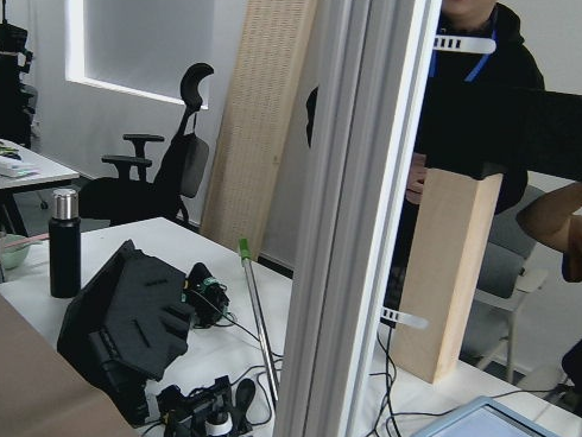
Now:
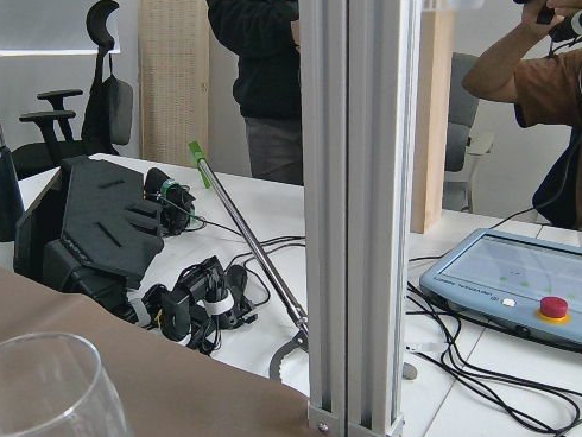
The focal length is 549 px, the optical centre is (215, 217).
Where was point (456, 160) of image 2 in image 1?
[507, 287]
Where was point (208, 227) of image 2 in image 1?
[235, 327]
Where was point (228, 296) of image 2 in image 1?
[228, 420]
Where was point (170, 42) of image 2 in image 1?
[253, 113]
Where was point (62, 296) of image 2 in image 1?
[87, 388]
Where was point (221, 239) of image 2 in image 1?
[244, 342]
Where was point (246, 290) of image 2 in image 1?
[249, 409]
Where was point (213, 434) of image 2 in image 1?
out of view
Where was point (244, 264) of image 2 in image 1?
[256, 377]
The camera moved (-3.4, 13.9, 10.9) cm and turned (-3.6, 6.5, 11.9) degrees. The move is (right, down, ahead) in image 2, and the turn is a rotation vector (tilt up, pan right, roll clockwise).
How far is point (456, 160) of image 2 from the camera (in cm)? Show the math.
Match in image 1: (507, 287)
Lens distortion: small
With the camera's turn undone = (507, 287) rotated by (3.6, -6.5, -11.9) degrees = (435, 198)
Disparity in y = 198 − 160 = 38 px
Pixels from centre = 198 − 217 = -19 px
Depth = (focal length × move down − pixels from centre × move ahead) ÷ disparity = (549 × 13.9 − (-19) × 10.9) ÷ 38 = (7631.1 − (-207.1)) ÷ 38 = 7838.2 ÷ 38 = 206.3 cm
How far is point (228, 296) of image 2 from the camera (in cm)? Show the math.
Match in image 1: (228, 420)
Lens distortion: small
With the camera's turn undone = (228, 420) rotated by (3.6, -6.5, -11.9) degrees = (204, 381)
Disparity in y = 381 − 296 = 85 px
Pixels from centre = 381 − 217 = 164 px
Depth = (focal length × move down − pixels from centre × move ahead) ÷ disparity = (549 × 13.9 − 164 × 10.9) ÷ 85 = (7631.1 − 1787.6) ÷ 85 = 5843.5 ÷ 85 = 68.7 cm
